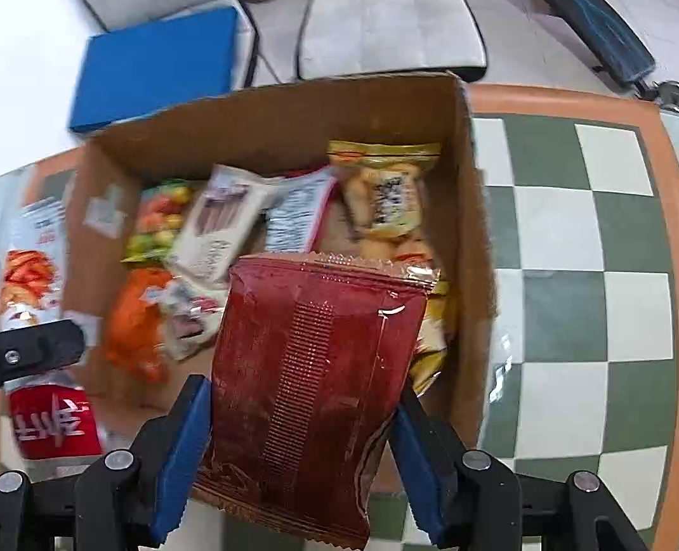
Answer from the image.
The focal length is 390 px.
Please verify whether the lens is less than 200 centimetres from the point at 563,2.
yes
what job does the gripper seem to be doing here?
it looks like it's moving snack packets into or out of a cardboard box.
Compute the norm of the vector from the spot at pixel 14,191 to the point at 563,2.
170.0 centimetres
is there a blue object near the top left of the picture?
yes, there's a flat blue object up there.
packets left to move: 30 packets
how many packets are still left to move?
30 packets
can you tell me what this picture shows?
a gripper with blue pads holds a dark red packet over a cardboard box of snack packets, on a table with a green and white checked top.
